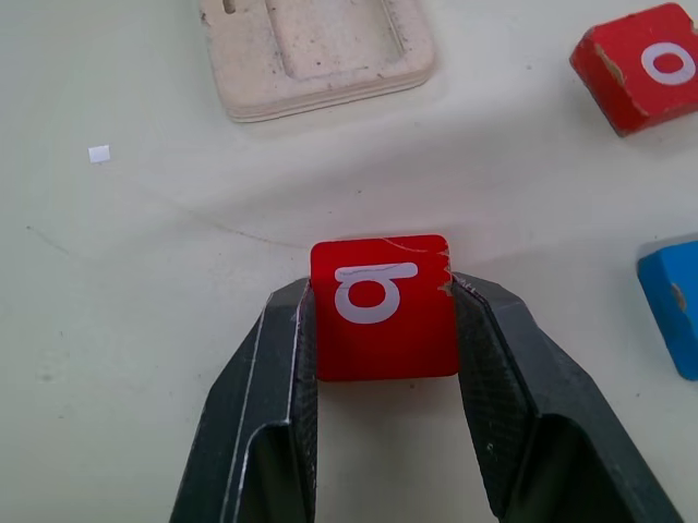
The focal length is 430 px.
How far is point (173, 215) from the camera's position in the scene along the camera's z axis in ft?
0.359

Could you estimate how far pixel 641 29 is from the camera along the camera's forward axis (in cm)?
11.3

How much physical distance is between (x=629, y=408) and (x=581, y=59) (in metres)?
0.092

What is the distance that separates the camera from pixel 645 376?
9.8cm

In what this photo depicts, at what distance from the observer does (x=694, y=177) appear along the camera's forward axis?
0.111 m

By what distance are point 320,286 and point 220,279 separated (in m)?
0.026

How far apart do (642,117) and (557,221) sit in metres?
0.034

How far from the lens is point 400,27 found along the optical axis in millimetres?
120

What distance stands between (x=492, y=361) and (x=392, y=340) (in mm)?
27

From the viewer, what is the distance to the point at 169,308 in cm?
10.3

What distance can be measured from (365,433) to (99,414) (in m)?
0.060

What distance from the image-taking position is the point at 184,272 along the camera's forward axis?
0.106 m

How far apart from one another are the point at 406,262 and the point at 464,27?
0.242ft

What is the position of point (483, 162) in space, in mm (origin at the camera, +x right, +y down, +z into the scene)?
(37, -26, 114)

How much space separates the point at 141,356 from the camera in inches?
3.93

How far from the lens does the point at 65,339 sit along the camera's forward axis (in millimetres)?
101

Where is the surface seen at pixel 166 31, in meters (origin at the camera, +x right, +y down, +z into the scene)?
(-0.050, -0.065, 0.120)

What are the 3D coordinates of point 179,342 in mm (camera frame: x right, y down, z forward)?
(-39, 19, 101)
